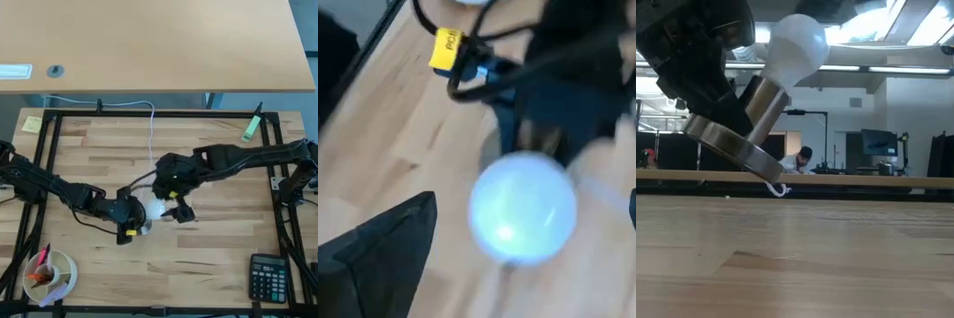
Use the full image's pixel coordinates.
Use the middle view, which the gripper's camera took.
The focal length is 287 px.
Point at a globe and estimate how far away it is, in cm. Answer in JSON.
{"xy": [522, 216], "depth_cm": 14.2}
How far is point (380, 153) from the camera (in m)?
0.35
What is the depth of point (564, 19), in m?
0.17
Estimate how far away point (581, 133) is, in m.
0.16
